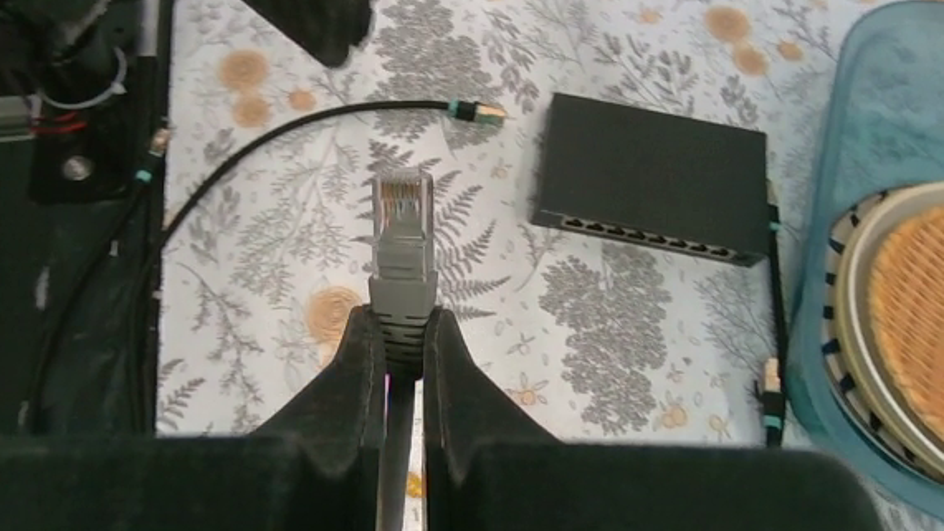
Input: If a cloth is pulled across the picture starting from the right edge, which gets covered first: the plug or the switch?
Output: the switch
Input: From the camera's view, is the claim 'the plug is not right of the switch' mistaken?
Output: no
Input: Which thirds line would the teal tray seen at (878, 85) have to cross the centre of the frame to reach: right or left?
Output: left
